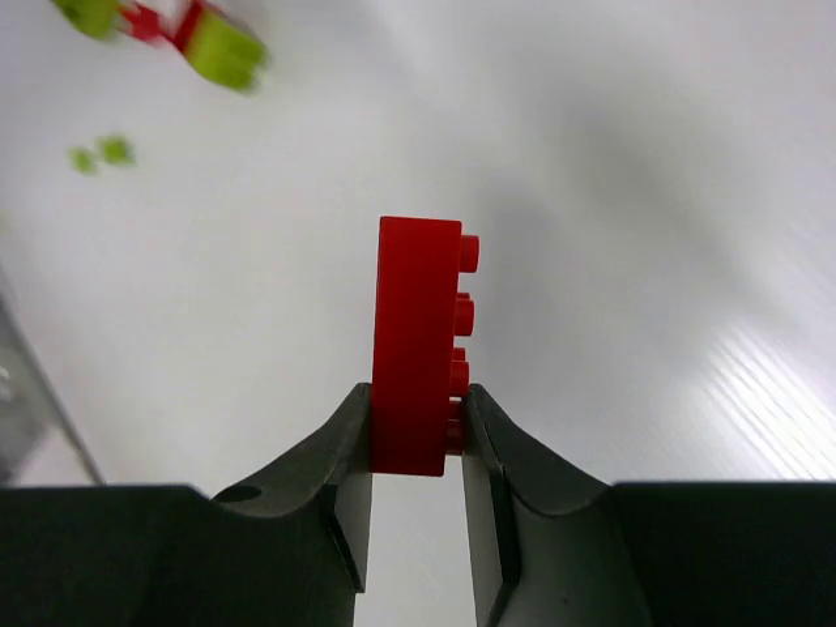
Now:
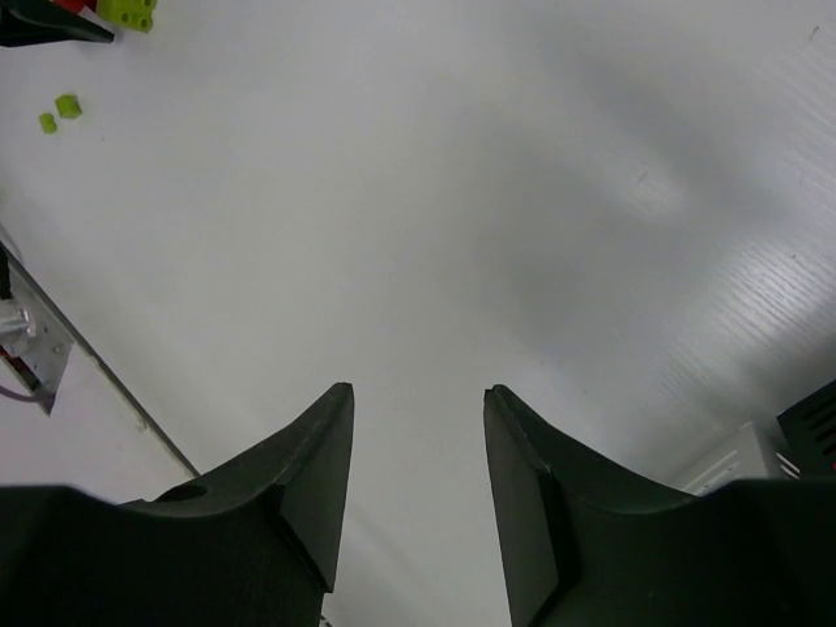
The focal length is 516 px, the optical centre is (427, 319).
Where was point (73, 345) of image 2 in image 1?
[55, 426]
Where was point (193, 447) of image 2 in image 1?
hidden
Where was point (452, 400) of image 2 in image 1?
out of view
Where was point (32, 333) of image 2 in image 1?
[7, 396]
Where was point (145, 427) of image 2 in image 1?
hidden
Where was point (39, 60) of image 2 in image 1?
[88, 83]
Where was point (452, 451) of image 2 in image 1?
out of view
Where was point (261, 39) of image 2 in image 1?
[407, 146]
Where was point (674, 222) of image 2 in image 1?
out of view
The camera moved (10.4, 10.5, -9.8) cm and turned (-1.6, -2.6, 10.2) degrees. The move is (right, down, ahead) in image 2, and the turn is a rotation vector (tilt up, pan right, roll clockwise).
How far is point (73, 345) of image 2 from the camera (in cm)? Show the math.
Same point in image 1: (55, 426)
Lens distortion: small
Without the rotation = (55, 426) rotated by (1.6, 2.6, -10.2) degrees = (114, 468)
Disparity in y = 468 - 345 = 123 px
Pixels from centre = 468 - 319 = 149 px
Depth = (focal length * move down - pixels from centre * move ahead) / disparity = (516 * 10.5 - 149 * (-9.8)) / 123 = (5418 - (-1460.2)) / 123 = 6878.2 / 123 = 55.9 cm
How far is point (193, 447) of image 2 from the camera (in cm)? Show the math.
Same point in image 1: hidden, so can't triangulate
Depth: about 50.5 cm
